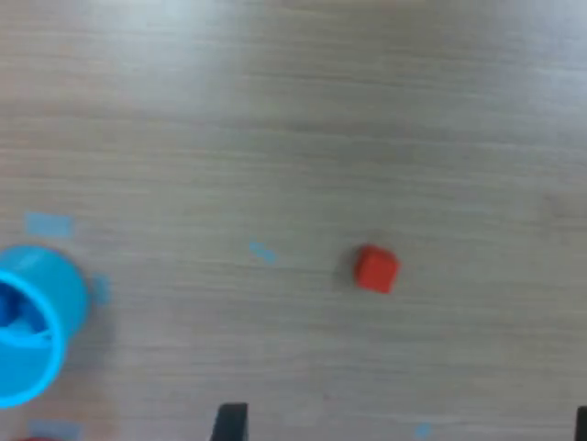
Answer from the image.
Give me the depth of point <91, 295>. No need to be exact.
44 cm.
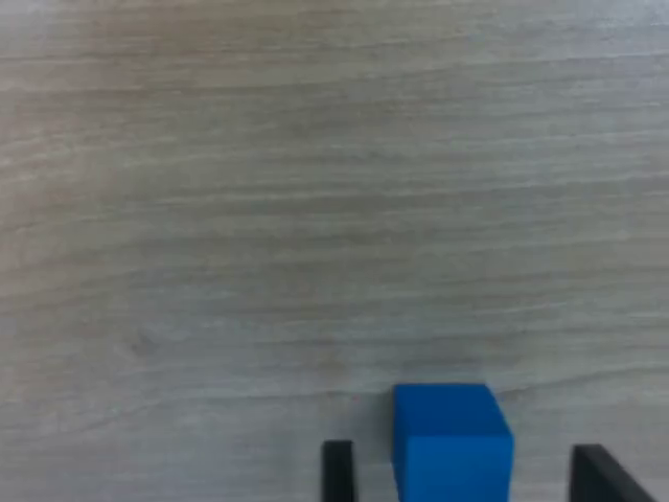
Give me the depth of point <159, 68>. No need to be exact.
15 cm.
